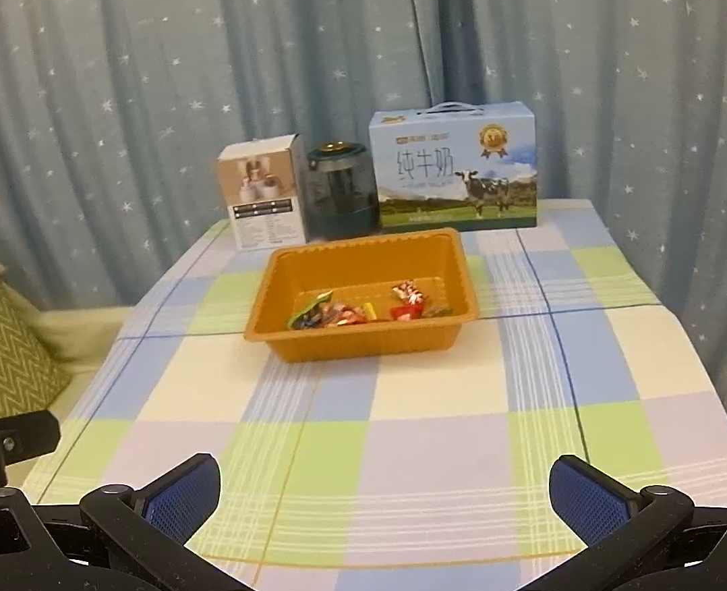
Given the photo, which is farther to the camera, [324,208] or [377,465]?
[324,208]

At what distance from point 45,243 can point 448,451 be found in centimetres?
131.1

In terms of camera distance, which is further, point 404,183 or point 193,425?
point 404,183

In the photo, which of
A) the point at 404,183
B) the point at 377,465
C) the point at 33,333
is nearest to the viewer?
the point at 377,465

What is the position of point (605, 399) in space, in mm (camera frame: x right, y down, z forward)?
(258, 108, 485)

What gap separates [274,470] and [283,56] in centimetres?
82.3

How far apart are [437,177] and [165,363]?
0.52 meters

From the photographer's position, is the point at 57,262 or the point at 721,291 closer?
the point at 721,291

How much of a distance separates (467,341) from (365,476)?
0.23m

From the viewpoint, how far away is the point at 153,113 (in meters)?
1.04

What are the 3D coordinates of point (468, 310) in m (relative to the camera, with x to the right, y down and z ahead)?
(0.118, 0.016, 0.559)

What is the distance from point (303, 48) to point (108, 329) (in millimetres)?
833

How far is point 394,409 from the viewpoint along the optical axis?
53.2cm

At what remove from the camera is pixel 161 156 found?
1099 millimetres

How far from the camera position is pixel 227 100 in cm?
100.6

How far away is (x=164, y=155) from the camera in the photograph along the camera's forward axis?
1.10 metres

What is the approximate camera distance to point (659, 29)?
2.547ft

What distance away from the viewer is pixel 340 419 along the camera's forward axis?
1.740 feet

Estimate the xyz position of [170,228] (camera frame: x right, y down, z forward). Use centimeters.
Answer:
(-49.0, -17.6, 120.7)

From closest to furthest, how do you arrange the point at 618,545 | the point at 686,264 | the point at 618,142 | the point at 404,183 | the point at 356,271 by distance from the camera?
1. the point at 618,545
2. the point at 356,271
3. the point at 404,183
4. the point at 618,142
5. the point at 686,264

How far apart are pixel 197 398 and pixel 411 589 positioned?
363mm

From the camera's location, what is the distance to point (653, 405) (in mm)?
462

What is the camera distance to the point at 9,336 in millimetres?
1081
